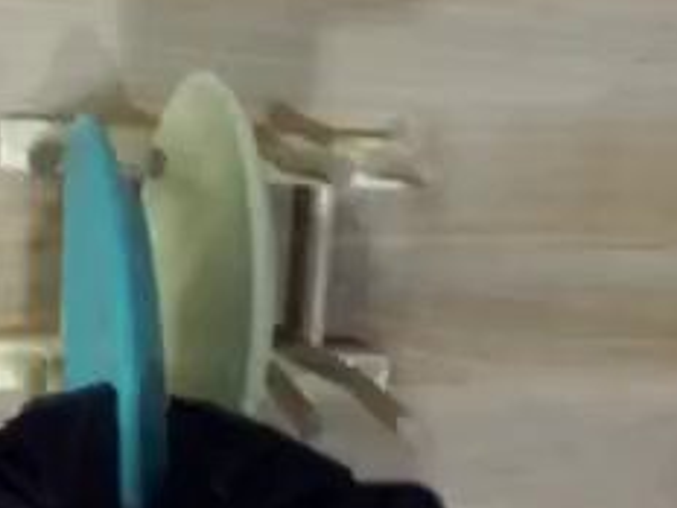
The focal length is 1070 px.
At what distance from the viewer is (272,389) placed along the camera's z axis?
1.145ft

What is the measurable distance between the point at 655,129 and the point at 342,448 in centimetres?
14.5

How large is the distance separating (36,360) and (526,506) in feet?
0.590

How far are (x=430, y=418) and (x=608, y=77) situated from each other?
0.124m

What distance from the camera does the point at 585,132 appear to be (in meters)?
0.372

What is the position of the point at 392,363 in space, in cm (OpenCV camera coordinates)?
(1.7, 3.7, 36.5)

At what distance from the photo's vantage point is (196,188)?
257 mm

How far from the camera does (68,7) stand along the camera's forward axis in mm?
322

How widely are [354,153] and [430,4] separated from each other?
0.172ft

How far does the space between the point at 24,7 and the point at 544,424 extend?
221 mm

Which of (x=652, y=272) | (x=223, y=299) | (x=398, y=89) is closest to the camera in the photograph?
(x=223, y=299)

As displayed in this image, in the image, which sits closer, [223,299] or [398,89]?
[223,299]

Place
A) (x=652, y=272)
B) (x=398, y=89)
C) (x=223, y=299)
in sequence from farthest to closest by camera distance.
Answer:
(x=652, y=272), (x=398, y=89), (x=223, y=299)

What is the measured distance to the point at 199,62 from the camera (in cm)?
33.5

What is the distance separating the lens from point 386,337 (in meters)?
0.363

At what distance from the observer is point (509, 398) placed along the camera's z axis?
378mm

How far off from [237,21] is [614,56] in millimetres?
122

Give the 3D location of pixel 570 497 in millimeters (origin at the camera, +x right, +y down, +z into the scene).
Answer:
(79, 86, 389)

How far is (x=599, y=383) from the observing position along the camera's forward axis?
1.266 feet

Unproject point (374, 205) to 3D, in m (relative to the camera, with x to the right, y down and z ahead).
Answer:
(0.011, -0.015, 0.357)

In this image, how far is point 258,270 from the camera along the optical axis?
229 mm

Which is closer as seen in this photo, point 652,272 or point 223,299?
point 223,299

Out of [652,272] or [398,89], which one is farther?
[652,272]
